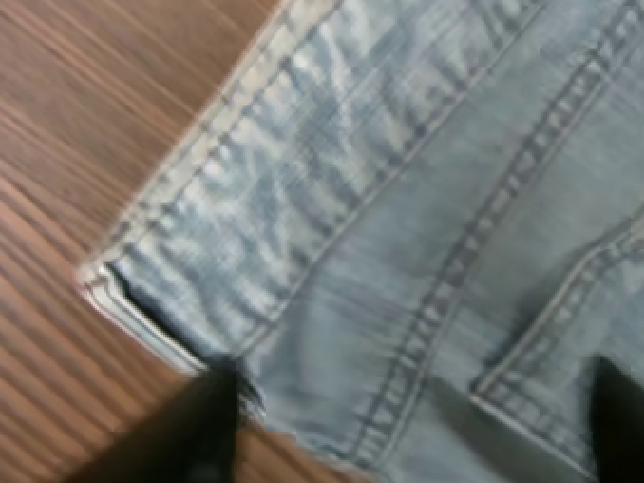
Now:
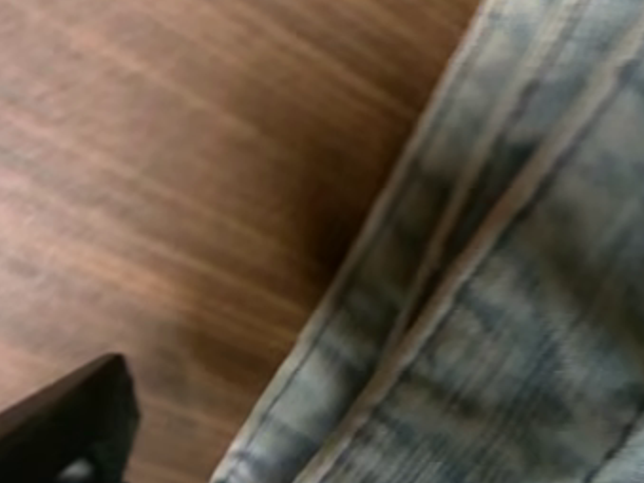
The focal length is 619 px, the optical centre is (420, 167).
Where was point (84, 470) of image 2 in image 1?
on the gripper
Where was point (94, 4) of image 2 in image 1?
out of view
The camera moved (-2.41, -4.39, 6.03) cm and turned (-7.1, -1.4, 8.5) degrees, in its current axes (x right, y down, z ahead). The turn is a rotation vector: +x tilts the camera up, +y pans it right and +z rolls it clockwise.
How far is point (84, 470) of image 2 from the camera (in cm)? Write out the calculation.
Same point in image 1: it moves with the camera, so can't triangulate
Depth ≈ 8.2 cm
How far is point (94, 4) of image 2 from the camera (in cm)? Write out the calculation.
Same point in image 1: out of view, so can't triangulate
Depth ≈ 9.4 cm
